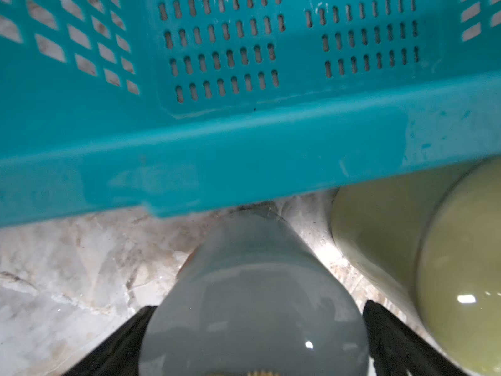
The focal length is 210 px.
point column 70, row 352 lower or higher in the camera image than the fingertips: lower
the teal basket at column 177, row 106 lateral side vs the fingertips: left
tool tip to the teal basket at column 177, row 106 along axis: 7.9 centimetres
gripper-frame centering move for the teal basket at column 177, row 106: left by 5.4 centimetres; up by 7.5 centimetres
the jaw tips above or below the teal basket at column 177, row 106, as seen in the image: below
